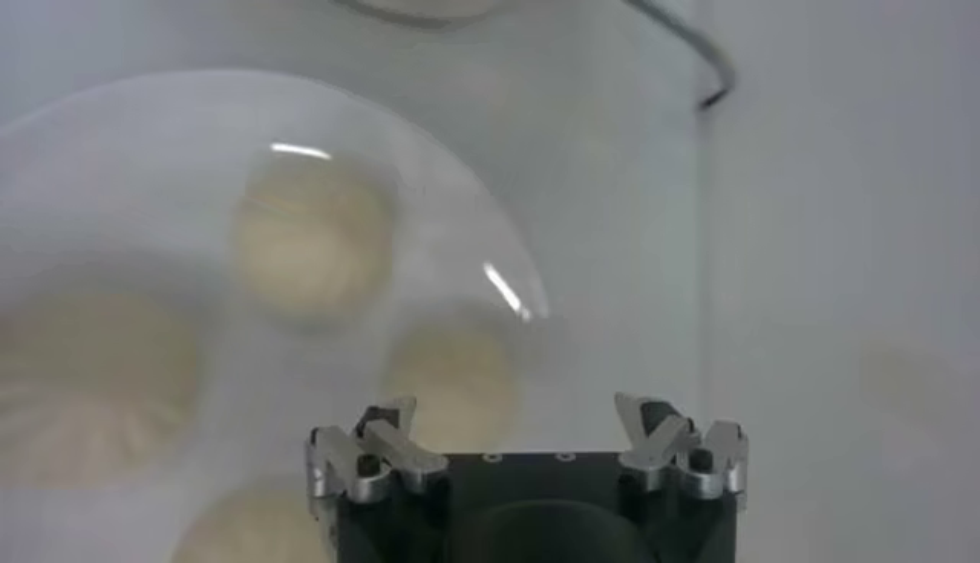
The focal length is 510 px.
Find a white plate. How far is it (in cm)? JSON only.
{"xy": [127, 162], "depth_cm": 22.6}
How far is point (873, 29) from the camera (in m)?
0.377
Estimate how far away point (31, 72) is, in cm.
22.4
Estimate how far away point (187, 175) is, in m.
0.242
